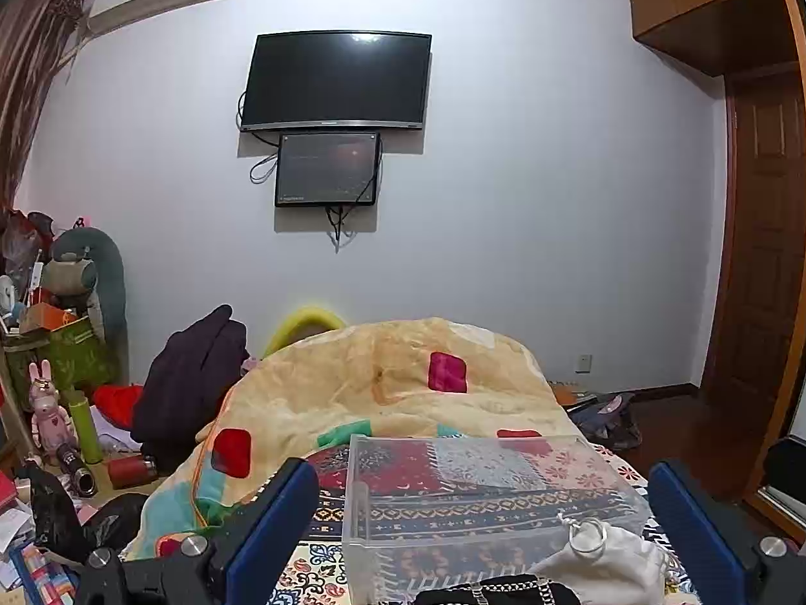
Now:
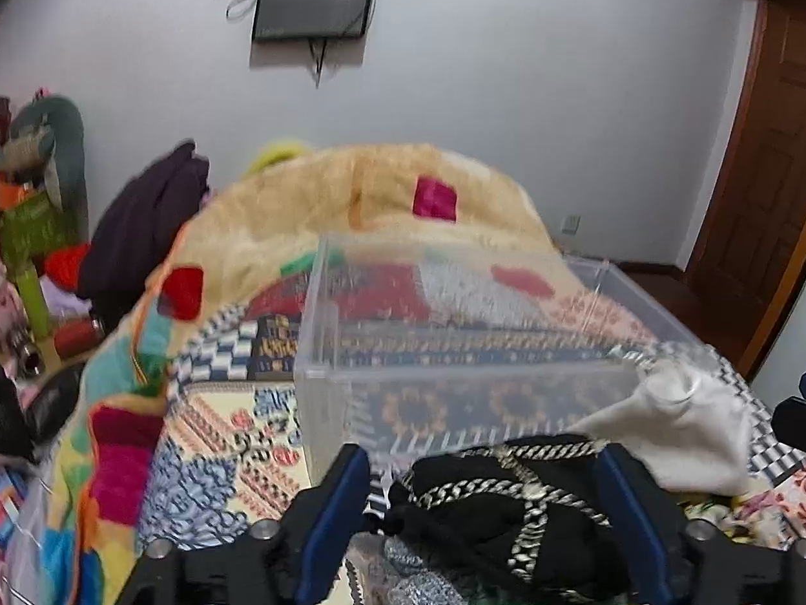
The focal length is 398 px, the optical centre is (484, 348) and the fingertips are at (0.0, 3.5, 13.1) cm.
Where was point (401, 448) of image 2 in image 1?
[414, 587]
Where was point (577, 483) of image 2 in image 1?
out of view
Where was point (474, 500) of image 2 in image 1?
out of view
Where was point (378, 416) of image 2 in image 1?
[399, 566]
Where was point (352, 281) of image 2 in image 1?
[378, 460]
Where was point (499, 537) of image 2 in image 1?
out of view
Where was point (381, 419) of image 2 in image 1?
[401, 567]
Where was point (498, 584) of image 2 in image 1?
out of view
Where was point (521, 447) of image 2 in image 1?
[490, 584]
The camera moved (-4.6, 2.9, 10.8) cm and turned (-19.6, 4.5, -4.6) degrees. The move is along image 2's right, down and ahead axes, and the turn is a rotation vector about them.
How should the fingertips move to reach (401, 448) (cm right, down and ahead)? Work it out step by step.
Same point in image 1: (414, 587)
Lens distortion: too large to triangulate
Depth ≈ 19.4 cm
Right of the camera ≈ -4.2 cm
Down from the camera ≈ 5.1 cm
Offset = (right, down, depth) - fingertips = (-4.2, 5.1, 19.4) - (0.0, 3.5, 13.1) = (-4.2, 1.6, 6.3) cm
Would closing now pinch that exact spot? no
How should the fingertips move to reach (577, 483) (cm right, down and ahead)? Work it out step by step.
Same point in image 1: out of view, so can't triangulate
Depth ≈ 15.4 cm
Right of the camera ≈ 3.8 cm
Down from the camera ≈ 5.6 cm
Offset = (right, down, depth) - fingertips = (3.8, 5.6, 15.4) - (0.0, 3.5, 13.1) = (3.8, 2.1, 2.3) cm
Would closing now pinch that exact spot? no
